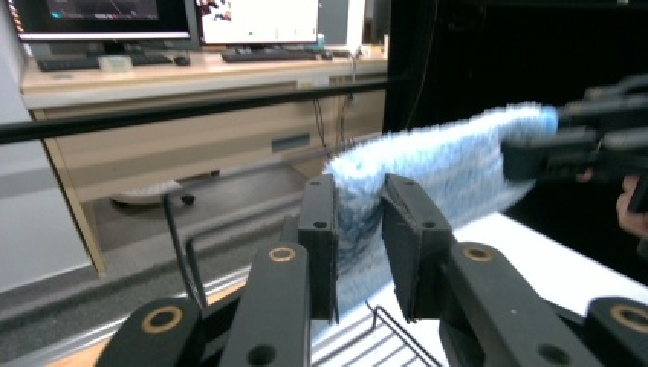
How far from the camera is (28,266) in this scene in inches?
44.73

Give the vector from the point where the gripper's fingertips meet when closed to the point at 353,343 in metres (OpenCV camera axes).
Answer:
(0.026, 0.189, 0.293)

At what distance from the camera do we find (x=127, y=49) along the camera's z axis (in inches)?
58.13

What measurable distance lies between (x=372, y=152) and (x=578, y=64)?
53.00 inches

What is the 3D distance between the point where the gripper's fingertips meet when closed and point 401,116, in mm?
1491

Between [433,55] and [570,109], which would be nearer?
[570,109]

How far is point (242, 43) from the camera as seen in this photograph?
5.262ft

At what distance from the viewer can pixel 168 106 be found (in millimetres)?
924

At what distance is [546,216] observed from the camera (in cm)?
130.3

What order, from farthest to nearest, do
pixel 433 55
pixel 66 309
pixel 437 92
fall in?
pixel 437 92 → pixel 433 55 → pixel 66 309

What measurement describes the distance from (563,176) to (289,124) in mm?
1469

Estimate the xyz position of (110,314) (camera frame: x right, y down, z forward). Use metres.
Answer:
(-0.746, 0.456, 1.149)

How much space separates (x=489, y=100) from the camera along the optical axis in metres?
1.409

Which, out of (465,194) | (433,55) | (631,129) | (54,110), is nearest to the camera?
(465,194)

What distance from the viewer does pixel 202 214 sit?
1697mm

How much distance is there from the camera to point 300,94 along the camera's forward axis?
114.7 centimetres

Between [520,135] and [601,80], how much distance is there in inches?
47.79

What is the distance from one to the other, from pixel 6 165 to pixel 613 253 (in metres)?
1.976

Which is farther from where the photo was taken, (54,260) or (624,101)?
(54,260)

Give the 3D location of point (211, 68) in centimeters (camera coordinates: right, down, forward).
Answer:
(-44.9, -46.0, 131.6)

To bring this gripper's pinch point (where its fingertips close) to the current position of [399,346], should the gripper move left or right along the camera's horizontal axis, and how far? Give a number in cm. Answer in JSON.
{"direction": "right", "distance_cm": 8.3}

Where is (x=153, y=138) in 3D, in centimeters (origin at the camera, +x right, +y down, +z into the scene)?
(-64.6, -17.1, 124.9)

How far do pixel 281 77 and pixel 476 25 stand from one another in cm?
82.4

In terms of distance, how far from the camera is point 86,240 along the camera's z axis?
4.032 feet

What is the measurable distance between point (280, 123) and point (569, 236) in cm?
126.4

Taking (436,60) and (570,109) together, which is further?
(436,60)

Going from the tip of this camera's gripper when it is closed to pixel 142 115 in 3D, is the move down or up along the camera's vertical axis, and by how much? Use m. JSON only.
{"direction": "up", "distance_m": 0.189}
